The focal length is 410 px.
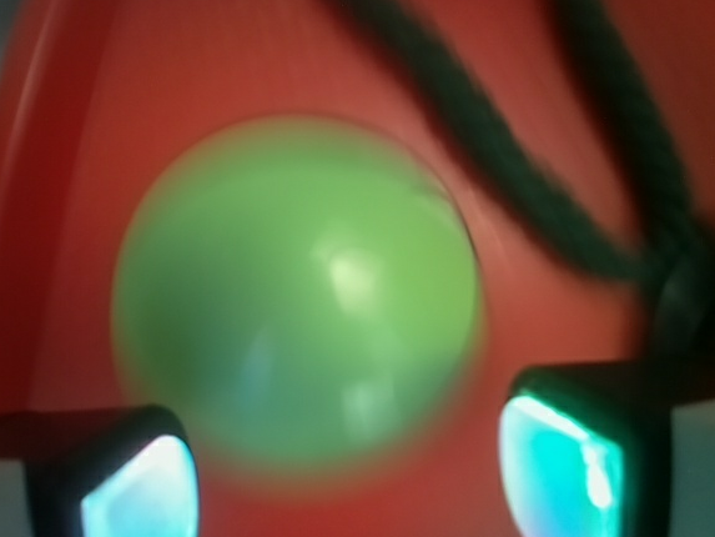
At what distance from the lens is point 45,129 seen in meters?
0.112

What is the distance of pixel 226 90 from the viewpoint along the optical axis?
0.116 m

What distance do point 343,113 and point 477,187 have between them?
0.141ft

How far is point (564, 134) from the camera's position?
118 mm

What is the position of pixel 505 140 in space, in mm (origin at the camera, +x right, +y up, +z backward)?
(42, 36, -117)

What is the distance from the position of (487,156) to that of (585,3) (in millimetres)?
59

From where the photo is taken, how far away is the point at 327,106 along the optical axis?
0.116m

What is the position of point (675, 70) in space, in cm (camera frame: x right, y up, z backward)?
(9.8, 6.1, -11.9)

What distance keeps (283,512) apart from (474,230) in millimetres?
95

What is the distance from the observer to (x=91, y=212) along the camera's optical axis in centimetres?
11.2

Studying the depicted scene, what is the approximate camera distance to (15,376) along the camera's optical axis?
0.108m

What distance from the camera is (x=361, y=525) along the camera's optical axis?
0.359 ft

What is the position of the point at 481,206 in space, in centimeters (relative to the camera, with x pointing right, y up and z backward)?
(3.5, 1.7, -11.6)

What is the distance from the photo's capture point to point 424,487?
11.0cm

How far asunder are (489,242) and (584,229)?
0.028 metres

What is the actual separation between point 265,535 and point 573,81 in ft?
0.517

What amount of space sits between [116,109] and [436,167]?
0.305 ft

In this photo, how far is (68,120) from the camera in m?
0.113
